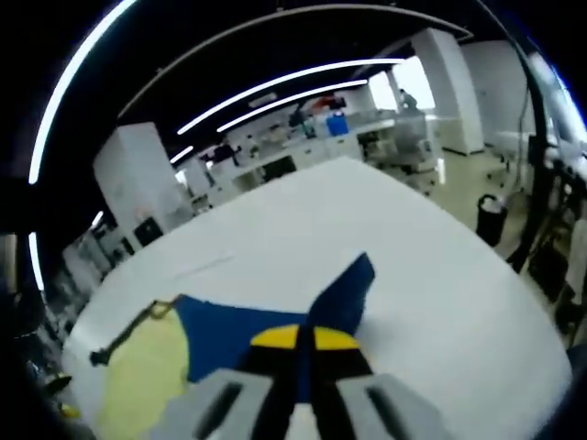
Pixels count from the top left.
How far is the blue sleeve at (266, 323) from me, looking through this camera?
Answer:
The blue sleeve at (266, 323) sits about 235 mm away.
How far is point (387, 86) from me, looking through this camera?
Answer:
Point (387, 86) sits about 3933 mm away.
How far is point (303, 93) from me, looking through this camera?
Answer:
Point (303, 93) sits about 4870 mm away.
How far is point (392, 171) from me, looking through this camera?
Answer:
Point (392, 171) sits about 2172 mm away.
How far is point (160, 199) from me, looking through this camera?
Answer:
Point (160, 199) sits about 2396 mm away.
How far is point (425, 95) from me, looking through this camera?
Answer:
Point (425, 95) sits about 2987 mm away.
